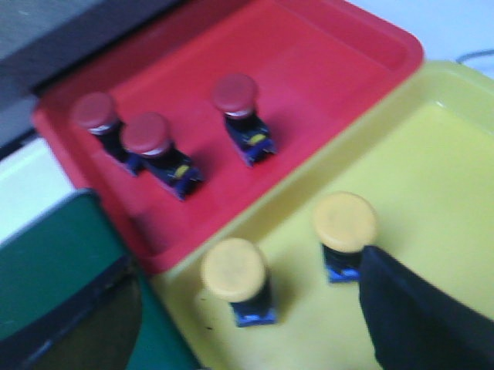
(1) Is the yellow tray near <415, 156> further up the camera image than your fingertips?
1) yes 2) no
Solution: 1
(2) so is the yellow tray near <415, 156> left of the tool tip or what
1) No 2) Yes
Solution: 1
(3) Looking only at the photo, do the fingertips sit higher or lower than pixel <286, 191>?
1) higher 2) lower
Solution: 2
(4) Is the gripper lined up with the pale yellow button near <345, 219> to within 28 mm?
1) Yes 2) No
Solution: 2
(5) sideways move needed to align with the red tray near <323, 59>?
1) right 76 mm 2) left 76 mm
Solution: 1
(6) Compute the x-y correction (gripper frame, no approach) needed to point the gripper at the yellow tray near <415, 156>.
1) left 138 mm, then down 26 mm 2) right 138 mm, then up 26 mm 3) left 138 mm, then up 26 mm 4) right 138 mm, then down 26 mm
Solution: 4
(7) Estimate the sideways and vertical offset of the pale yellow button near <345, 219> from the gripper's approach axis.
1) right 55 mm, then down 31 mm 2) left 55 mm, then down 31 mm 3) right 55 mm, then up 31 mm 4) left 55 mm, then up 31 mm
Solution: 1
